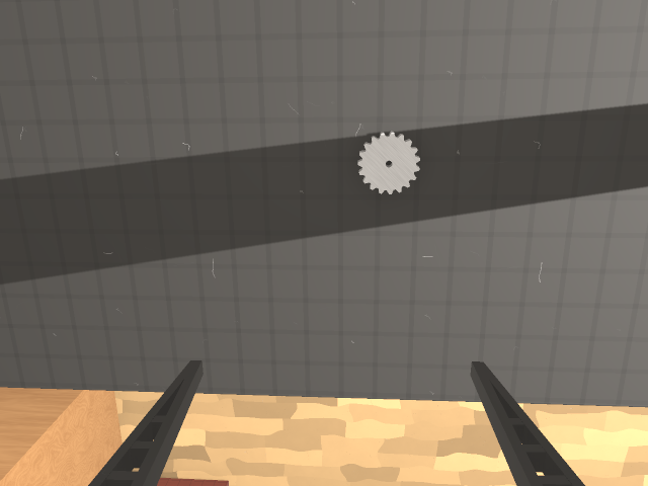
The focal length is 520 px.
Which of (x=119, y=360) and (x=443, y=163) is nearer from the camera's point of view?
(x=443, y=163)

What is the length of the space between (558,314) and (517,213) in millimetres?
96

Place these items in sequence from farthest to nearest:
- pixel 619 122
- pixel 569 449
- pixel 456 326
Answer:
pixel 569 449 > pixel 456 326 > pixel 619 122

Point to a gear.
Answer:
(393,154)

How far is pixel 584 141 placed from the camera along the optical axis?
39.1cm

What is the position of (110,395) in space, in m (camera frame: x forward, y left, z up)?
(1.581, 0.652, -0.466)

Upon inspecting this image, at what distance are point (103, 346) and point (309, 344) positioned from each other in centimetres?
19.0

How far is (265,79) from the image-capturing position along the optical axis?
395 mm

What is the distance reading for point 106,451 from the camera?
1558mm

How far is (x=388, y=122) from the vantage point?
397mm

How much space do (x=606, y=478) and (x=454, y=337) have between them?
1.49 m

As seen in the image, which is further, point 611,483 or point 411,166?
point 611,483

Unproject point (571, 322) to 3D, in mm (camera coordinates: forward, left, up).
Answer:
(435, -208, -67)

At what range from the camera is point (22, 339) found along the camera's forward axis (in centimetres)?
47.9

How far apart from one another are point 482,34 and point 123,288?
14.09 inches

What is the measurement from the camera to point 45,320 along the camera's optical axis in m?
0.47

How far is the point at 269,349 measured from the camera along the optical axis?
1.520 ft

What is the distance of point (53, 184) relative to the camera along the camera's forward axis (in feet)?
1.42
